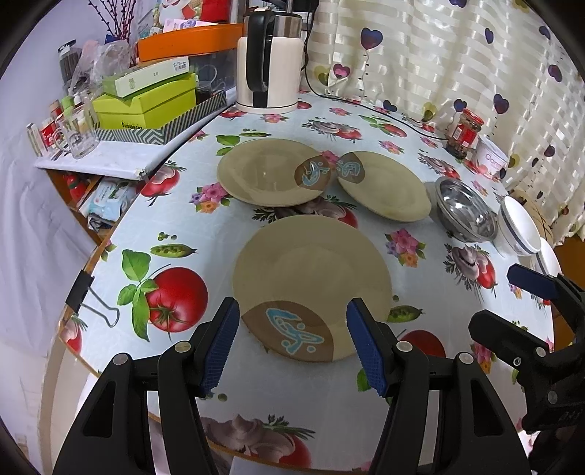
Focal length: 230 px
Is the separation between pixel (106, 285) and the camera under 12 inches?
yes
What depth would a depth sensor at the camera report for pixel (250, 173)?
around 11.0 inches
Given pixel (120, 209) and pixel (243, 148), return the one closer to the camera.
pixel (243, 148)
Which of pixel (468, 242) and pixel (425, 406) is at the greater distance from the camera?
pixel (468, 242)
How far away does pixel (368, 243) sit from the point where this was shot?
around 8.9 inches
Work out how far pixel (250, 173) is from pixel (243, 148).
around 2.2 inches
